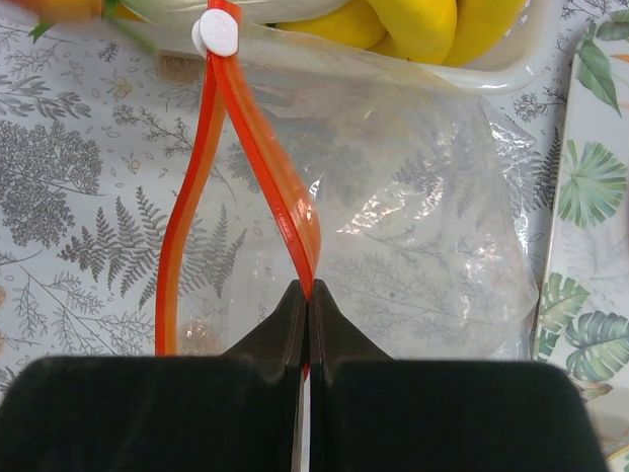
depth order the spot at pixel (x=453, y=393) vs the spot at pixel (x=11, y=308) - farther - the spot at pixel (x=11, y=308)
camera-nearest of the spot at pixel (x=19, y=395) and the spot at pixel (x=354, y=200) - the spot at pixel (x=19, y=395)
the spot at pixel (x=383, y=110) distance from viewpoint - 334 mm
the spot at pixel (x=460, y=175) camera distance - 332 mm
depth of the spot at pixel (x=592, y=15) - 338 mm
